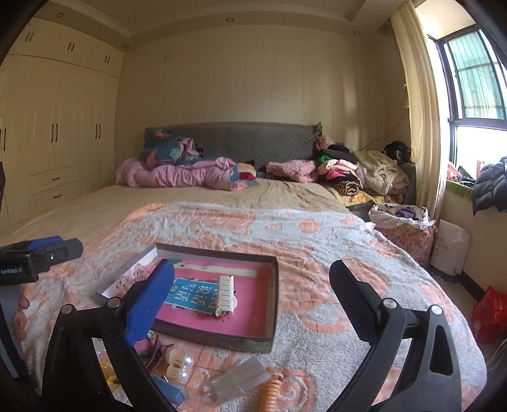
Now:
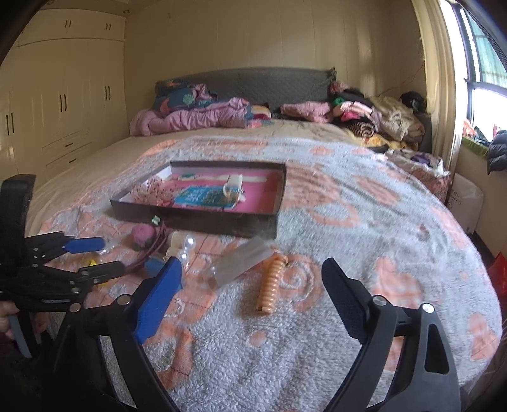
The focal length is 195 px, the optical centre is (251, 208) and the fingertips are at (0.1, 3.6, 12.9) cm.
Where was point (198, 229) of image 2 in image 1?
[193, 340]
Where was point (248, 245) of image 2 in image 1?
[245, 366]
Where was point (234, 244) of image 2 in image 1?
[230, 359]
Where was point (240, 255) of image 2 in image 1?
[238, 378]
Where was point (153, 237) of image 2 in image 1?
[149, 350]
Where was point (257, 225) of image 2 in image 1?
[253, 344]
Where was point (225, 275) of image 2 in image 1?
[225, 393]
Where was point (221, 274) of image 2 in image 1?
[222, 392]
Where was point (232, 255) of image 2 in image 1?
[231, 377]
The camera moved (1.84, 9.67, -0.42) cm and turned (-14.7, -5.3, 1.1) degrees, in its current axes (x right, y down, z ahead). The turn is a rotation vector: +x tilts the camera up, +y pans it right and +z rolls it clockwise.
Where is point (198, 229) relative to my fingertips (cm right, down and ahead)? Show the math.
Match in image 1: (193, 340)
Lens distortion: too large to triangulate
Estimated depth ≈ 27.0 cm
Right of the camera ≈ -7.6 cm
Down from the camera ≈ 3.1 cm
Offset = (right, down, depth) - fingertips = (-7.6, 3.1, 27.0) - (0.1, 3.6, 12.9) = (-7.7, -0.5, 14.1) cm
Between the fingers? no
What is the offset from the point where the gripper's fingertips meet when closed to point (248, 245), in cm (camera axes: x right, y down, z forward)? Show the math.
Match in image 1: (245, 366)
Lens distortion: too large to triangulate
Estimated depth ≈ 22.2 cm
Right of the camera = (x - centre x) · depth / focal length = (248 - 251) · 22.2 / 195 = -0.3 cm
Down from the camera = (y - centre y) · depth / focal length = (245 - 208) · 22.2 / 195 = 4.2 cm
Offset = (right, down, depth) - fingertips = (-0.3, 4.2, 22.2) - (0.1, 3.6, 12.9) = (-0.4, 0.6, 9.3) cm
Between the fingers? no
